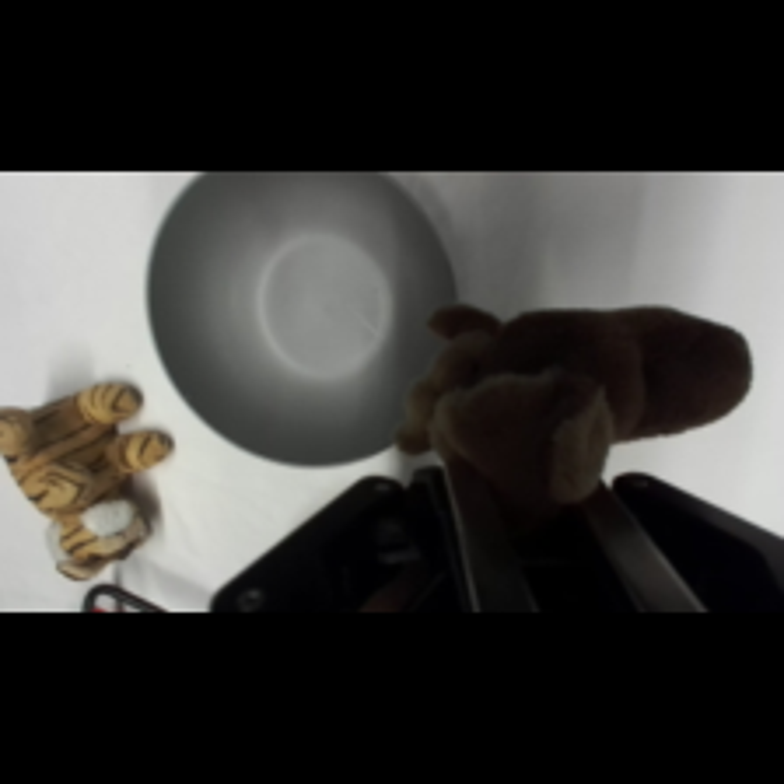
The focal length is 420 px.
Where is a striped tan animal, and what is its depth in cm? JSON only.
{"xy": [78, 470], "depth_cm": 27.6}
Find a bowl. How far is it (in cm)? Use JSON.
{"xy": [302, 316], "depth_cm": 28.8}
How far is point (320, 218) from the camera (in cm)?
26.8
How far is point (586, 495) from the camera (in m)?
0.096
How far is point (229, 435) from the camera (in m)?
0.255
